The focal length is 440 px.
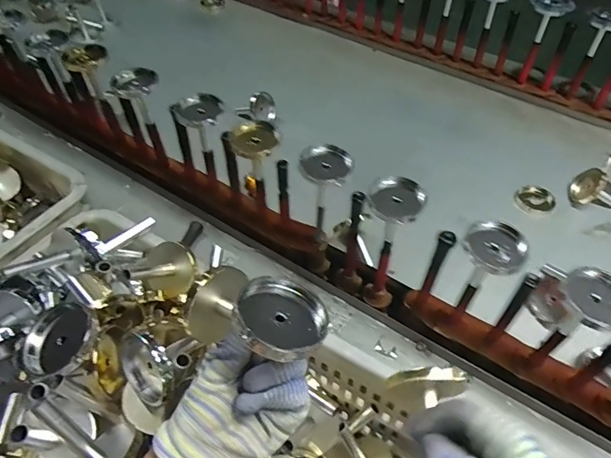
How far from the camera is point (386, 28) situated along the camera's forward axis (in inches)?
42.86

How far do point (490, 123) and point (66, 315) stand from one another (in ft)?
2.70

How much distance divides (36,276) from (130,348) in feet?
0.72

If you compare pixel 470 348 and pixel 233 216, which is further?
pixel 233 216

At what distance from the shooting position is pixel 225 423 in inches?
12.57

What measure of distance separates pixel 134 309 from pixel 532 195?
64.2cm

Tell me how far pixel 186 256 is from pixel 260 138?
18.0 centimetres

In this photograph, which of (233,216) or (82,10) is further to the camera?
(82,10)

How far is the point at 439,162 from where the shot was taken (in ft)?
3.01

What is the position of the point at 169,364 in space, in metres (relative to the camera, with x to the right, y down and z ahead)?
(-0.110, 0.111, 0.371)

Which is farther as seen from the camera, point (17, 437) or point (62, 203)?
point (62, 203)

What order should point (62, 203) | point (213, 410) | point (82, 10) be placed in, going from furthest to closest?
1. point (82, 10)
2. point (62, 203)
3. point (213, 410)

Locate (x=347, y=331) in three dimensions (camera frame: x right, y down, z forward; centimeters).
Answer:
(5.8, 14.0, 60.2)

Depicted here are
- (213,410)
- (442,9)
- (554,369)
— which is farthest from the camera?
(442,9)

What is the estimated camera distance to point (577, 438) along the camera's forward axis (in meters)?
0.50

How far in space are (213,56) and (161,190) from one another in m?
0.79

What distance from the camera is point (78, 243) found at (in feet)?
1.75

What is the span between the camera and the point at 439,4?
95.4cm

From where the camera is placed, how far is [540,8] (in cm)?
83.8

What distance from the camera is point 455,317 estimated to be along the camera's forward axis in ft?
1.81

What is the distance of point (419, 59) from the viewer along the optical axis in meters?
1.09

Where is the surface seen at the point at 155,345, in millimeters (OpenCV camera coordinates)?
(-125, 97, 379)

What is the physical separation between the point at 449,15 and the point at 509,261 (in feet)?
2.40
